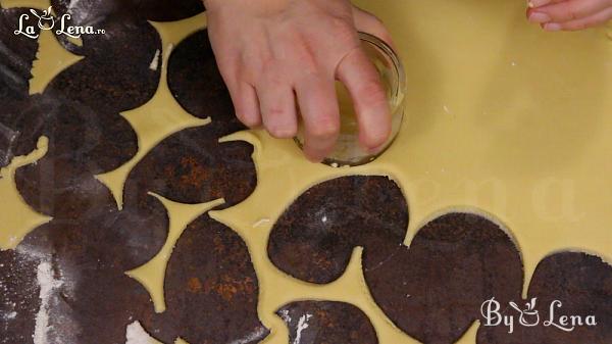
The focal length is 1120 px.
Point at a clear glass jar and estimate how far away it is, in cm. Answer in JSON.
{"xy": [347, 111], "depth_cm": 64.4}
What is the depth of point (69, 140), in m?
0.673
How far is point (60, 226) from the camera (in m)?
0.657
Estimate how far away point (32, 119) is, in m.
0.677
